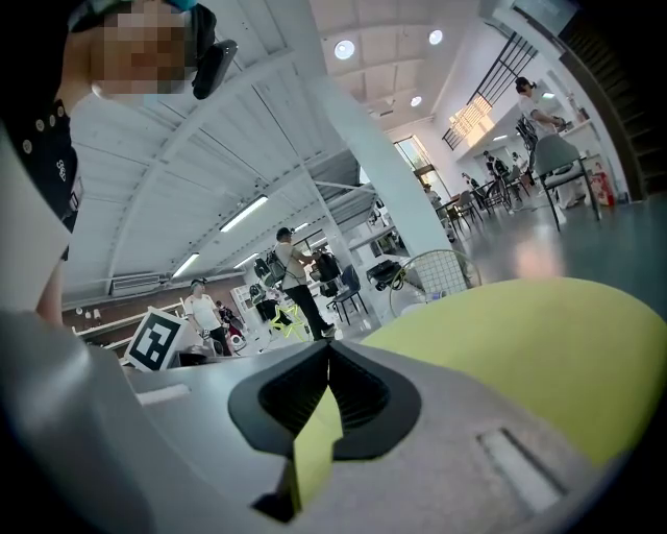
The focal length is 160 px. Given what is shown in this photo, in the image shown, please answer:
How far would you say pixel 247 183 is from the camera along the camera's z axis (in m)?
2.366

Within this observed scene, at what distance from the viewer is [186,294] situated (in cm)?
378.8

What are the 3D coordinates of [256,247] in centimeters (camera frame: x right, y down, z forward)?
(-214.2, -49.3, 432.7)

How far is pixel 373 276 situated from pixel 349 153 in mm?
1212

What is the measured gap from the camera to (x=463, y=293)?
35.4 cm

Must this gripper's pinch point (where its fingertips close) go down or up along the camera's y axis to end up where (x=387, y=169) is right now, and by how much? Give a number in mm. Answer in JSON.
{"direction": "up", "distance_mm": 724}

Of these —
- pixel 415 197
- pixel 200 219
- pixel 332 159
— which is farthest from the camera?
pixel 200 219

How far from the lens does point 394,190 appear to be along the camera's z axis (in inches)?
39.37

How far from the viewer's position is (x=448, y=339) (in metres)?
0.252

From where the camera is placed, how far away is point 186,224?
7.662 feet

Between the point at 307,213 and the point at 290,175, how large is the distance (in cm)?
174.2

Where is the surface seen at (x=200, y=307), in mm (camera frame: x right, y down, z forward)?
(-1961, 641, 1945)

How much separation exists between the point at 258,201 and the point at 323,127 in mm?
1568

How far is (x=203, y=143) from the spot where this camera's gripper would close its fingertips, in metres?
2.357

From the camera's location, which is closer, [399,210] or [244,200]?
[399,210]

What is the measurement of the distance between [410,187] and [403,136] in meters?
6.797

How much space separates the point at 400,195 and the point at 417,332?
37.77 inches

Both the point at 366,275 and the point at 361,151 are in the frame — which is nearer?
the point at 361,151

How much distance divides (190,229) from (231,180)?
1485 mm

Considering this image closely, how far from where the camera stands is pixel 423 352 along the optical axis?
26.1 centimetres

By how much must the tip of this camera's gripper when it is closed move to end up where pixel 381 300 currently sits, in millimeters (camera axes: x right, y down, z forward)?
(471, 275, 1265)

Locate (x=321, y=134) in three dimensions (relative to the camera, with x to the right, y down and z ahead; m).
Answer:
(-0.127, -1.819, 1.829)

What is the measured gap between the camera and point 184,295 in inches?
147.20

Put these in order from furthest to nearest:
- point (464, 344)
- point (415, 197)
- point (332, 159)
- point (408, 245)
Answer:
point (332, 159)
point (408, 245)
point (415, 197)
point (464, 344)

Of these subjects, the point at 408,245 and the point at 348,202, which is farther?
the point at 348,202

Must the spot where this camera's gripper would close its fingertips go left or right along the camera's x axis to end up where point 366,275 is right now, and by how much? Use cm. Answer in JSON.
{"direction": "right", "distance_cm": 31.8}

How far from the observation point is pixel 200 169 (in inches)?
61.22
